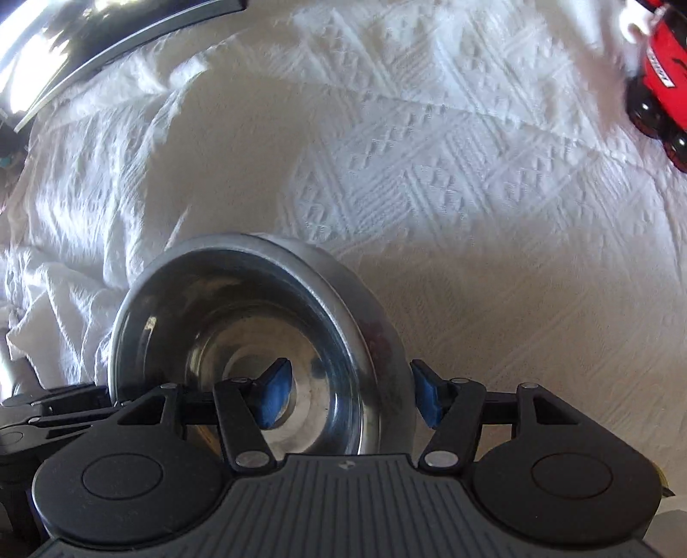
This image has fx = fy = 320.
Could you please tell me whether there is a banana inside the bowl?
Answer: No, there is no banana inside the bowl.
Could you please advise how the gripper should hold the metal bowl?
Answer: Pinch its rim firmly
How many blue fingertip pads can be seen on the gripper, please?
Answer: Two blue pads
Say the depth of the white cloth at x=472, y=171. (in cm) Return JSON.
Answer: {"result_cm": 18.4}
